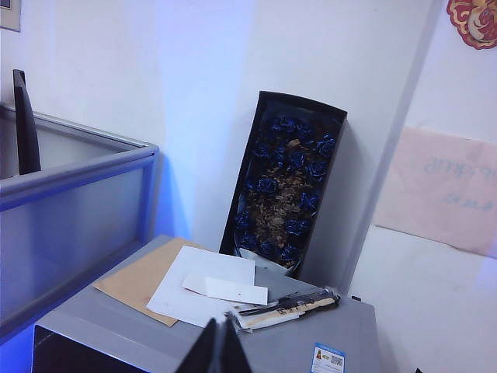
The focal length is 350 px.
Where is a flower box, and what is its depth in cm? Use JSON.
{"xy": [293, 139], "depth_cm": 86.1}
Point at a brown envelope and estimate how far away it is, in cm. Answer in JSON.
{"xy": [133, 284], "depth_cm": 55.7}
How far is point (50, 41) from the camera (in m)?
1.06
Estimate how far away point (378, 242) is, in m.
0.75
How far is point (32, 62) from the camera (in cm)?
109.7
